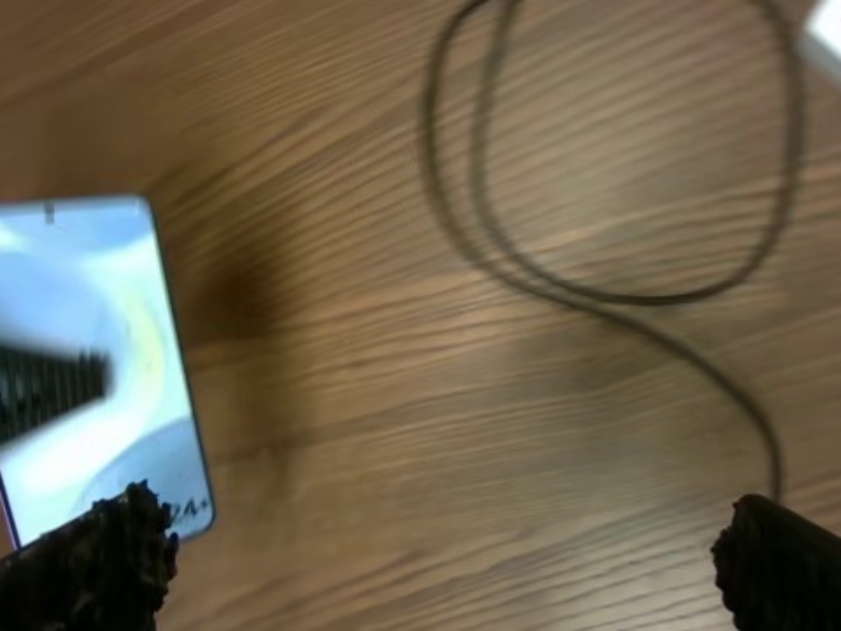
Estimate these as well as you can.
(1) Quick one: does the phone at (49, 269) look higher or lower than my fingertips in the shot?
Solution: higher
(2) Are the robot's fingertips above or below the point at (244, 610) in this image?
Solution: above
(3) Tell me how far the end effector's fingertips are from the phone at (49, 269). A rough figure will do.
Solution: 0.21 meters
